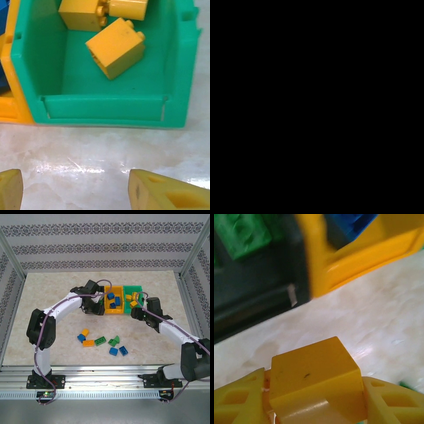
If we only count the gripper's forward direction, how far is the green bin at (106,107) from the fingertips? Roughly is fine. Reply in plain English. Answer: 3 in ahead.
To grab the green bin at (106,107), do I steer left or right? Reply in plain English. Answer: It's right for the green bin at (106,107).
